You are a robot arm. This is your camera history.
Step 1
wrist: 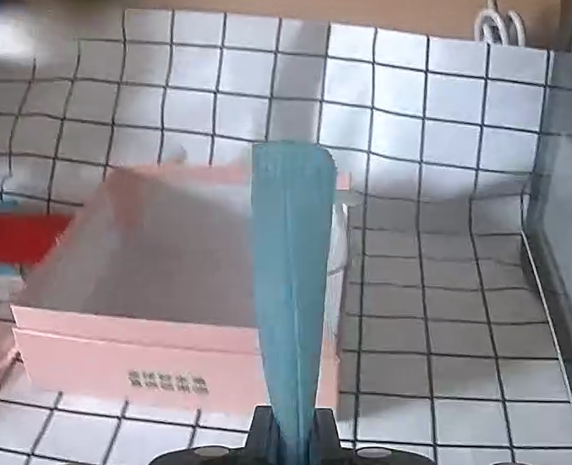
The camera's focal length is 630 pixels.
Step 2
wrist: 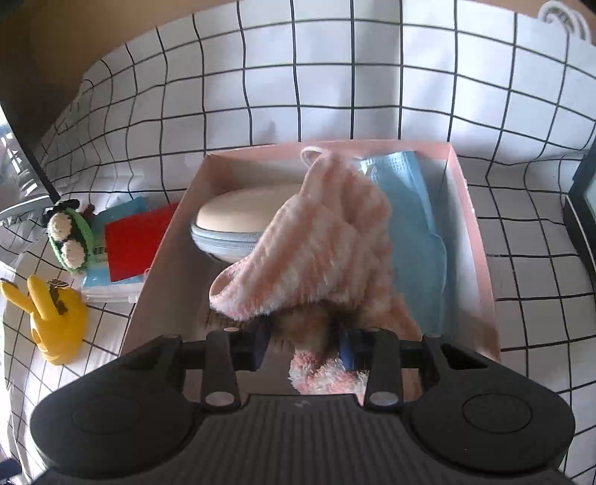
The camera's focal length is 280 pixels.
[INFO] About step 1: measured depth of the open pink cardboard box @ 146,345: 347 mm
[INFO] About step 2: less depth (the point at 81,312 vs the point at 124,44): the point at 124,44
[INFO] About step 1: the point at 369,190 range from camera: 524 mm
